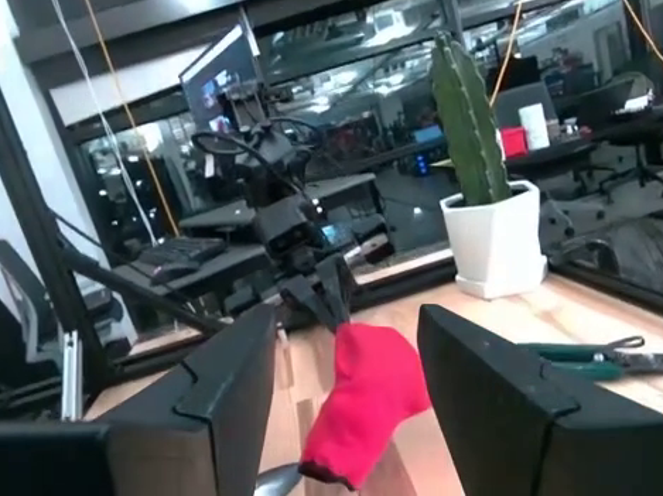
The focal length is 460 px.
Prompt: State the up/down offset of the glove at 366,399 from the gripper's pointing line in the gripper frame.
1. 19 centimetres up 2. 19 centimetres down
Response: 2.

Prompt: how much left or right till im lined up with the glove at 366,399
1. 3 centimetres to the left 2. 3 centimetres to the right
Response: 2.

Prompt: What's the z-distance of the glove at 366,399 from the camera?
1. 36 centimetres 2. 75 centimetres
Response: 1.

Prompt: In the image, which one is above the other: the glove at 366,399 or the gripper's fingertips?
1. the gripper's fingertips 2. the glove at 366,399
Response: 1.

